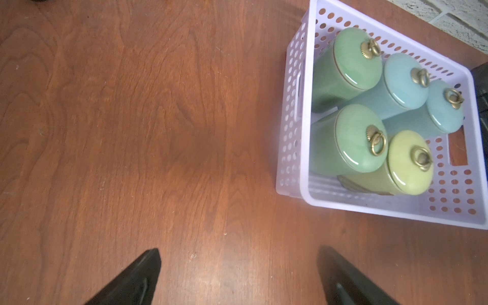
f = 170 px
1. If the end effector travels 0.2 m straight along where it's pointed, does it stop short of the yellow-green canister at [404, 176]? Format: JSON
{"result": false}
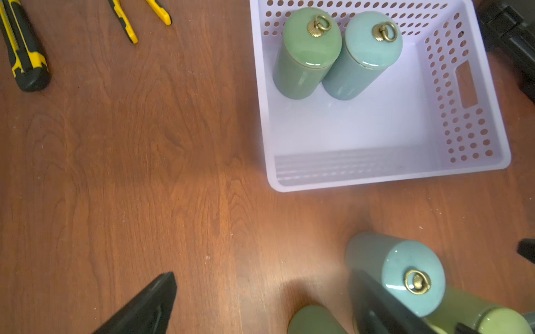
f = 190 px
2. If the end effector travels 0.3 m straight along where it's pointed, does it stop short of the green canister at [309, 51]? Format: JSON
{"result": false}
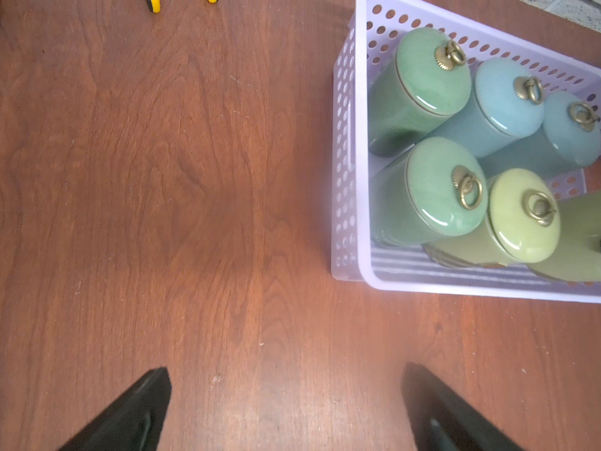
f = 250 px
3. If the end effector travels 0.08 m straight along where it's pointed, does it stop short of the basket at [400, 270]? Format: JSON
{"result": true}
